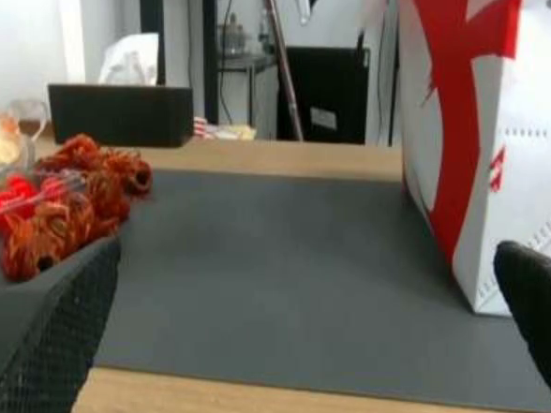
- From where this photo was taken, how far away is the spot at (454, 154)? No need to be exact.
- 0.34 metres.
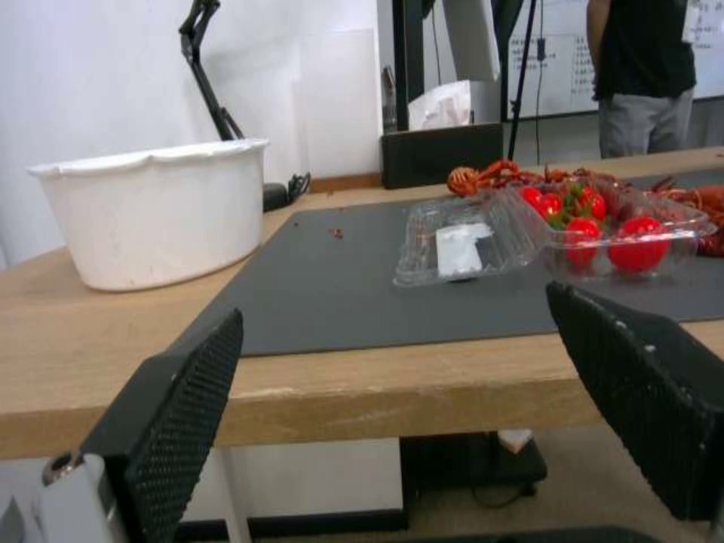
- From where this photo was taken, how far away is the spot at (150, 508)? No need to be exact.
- 0.07 metres.
